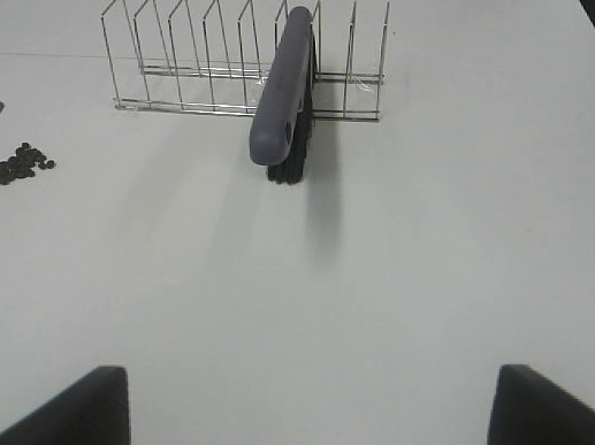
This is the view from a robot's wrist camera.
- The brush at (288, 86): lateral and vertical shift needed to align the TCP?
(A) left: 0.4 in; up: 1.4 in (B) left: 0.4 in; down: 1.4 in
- A
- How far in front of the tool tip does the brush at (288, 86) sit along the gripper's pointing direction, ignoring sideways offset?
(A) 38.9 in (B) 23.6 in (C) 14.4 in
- C
